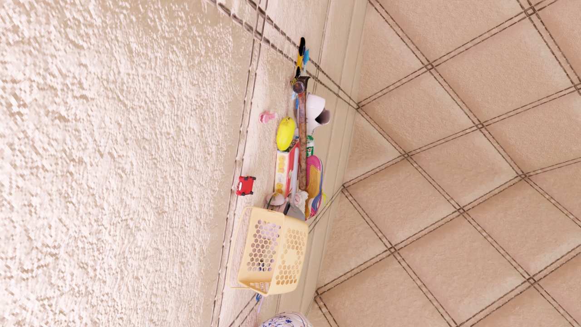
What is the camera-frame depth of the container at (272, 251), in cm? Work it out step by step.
Edge pixels: (280, 212), (259, 294)
Actual size across the view ≈ 19.2 cm
Size in the image = √((280 − 259)² + (294 − 212)²) = 85 px
Focal length ≈ 420 px
Depth = focal length × actual size / size in the image = 420 × 19.2 / 85 = 94.9 cm
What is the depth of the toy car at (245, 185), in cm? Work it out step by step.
Edge pixels: (248, 175), (243, 196)
Actual size across the view ≈ 4.3 cm
Size in the image = √((248 − 243)² + (196 − 175)²) = 22 px
Depth = focal length × actual size / size in the image = 420 × 4.3 / 22 = 82.1 cm
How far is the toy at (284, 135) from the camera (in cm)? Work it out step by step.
Edge pixels: (289, 116), (280, 150)
Actual size across the view ≈ 9.3 cm
Size in the image = √((289 − 280)² + (150 − 116)²) = 35 px
Depth = focal length × actual size / size in the image = 420 × 9.3 / 35 = 111.6 cm
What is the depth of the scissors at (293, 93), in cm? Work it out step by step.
Edge pixels: (298, 66), (294, 103)
Actual size across the view ≈ 10.9 cm
Size in the image = √((298 − 294)² + (103 − 66)²) = 37 px
Depth = focal length × actual size / size in the image = 420 × 10.9 / 37 = 123.7 cm
